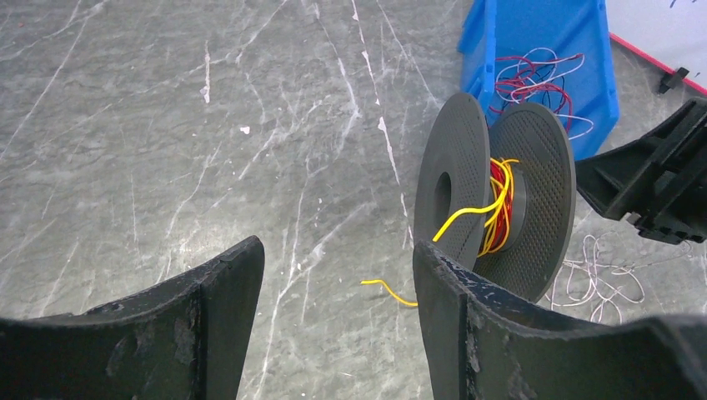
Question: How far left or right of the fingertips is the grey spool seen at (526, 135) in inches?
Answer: Right 6.3 in.

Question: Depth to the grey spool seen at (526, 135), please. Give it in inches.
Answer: 12.6 in.

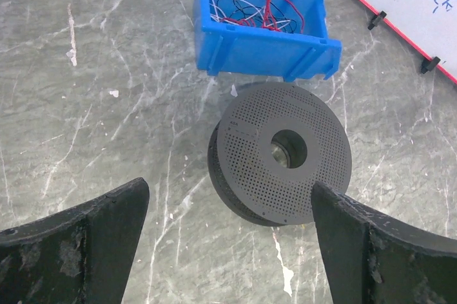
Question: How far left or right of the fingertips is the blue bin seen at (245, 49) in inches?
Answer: Right 0.4 in.

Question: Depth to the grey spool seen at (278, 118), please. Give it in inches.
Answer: 15.1 in.

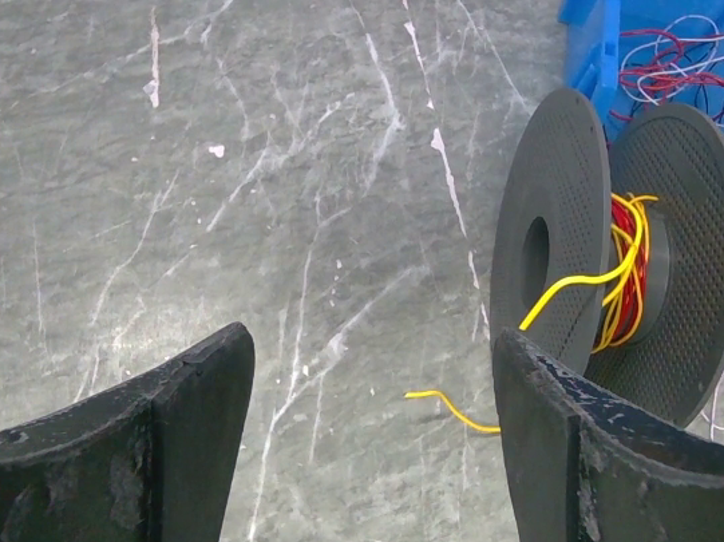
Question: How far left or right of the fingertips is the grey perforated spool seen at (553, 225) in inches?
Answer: Right 3.4 in.

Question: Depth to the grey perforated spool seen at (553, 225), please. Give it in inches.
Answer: 12.0 in.

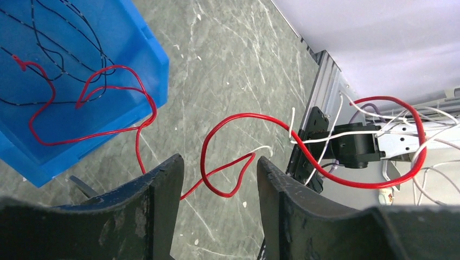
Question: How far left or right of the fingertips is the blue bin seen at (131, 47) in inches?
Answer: Left 3.8 in.

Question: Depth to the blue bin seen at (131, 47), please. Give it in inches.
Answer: 9.5 in.

